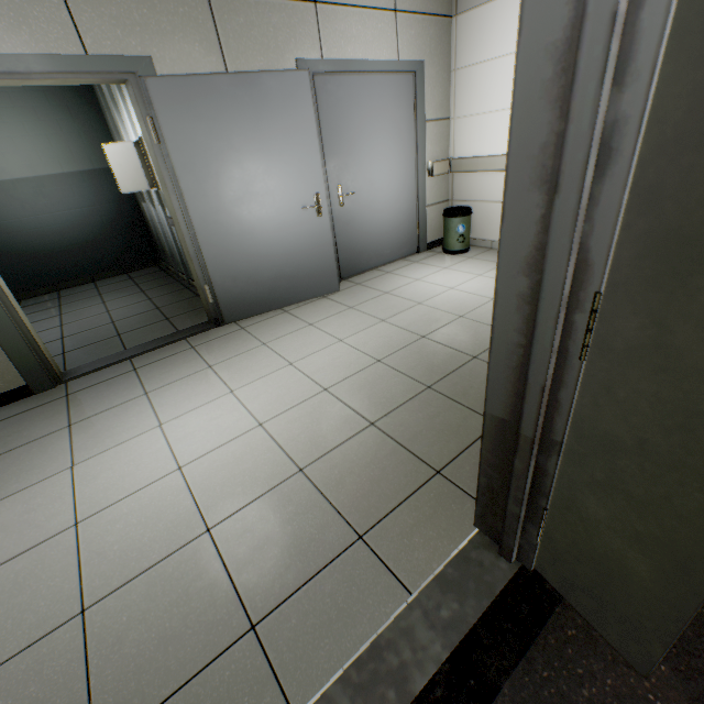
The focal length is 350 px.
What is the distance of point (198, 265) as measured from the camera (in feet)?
10.9

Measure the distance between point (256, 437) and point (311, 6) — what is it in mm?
3809

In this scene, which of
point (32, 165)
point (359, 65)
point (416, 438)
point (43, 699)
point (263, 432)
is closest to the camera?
point (43, 699)

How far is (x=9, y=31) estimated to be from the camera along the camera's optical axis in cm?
220

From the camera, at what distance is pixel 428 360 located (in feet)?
8.64

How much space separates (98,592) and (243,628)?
2.19 feet

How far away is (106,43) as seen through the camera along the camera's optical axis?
8.13 ft

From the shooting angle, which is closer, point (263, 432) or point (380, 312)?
point (263, 432)

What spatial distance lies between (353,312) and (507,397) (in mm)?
2568

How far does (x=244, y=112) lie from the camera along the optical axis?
2.95 meters

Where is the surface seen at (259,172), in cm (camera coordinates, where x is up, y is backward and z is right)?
(162, -318, -84)

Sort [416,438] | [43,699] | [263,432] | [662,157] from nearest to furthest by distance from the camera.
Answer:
[662,157], [43,699], [416,438], [263,432]

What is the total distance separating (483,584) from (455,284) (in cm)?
312

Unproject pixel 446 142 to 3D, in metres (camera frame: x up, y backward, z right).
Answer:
(2.81, -4.73, 1.26)

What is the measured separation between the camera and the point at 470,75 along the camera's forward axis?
4.22m

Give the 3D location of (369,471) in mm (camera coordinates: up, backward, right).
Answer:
(-612, -1805, 87)

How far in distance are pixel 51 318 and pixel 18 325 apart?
2.27 meters

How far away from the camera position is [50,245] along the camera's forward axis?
17.8 ft

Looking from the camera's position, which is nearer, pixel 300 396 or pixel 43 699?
pixel 43 699

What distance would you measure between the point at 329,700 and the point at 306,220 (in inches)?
136

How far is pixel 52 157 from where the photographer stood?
202 inches

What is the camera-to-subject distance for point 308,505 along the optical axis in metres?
1.67
